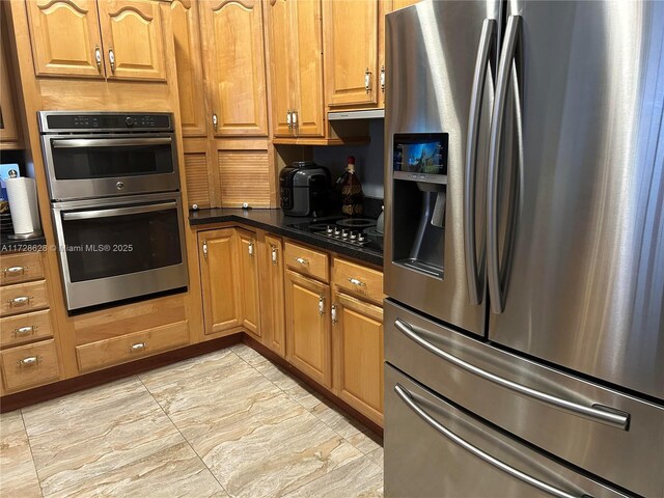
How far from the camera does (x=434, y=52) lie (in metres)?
1.31

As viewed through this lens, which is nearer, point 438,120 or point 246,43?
point 438,120

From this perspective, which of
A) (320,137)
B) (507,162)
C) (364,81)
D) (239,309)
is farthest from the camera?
(239,309)

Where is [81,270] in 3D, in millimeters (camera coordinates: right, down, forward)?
(-1329, 113, 2578)

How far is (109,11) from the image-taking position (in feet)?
8.19

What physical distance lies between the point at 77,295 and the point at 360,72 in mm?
1855

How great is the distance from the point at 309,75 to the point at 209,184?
1.05m

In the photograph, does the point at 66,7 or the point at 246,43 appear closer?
the point at 66,7

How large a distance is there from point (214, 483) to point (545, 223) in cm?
168

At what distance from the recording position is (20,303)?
8.08 feet

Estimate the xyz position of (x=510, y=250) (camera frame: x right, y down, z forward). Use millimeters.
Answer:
(437, 4, 1186)

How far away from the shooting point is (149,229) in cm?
277

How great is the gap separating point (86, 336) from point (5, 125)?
1195 millimetres

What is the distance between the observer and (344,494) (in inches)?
76.6

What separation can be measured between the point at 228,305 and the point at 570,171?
2469 millimetres

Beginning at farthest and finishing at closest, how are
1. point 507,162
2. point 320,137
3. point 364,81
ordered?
point 320,137, point 364,81, point 507,162

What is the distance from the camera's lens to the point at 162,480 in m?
2.04

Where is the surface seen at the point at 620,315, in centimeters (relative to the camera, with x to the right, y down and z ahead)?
(60, 14, 102)

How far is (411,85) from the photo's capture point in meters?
1.40

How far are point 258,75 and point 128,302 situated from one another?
5.15ft

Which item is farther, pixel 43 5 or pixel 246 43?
pixel 246 43

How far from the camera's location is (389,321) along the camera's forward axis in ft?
5.47

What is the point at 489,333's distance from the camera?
1288mm
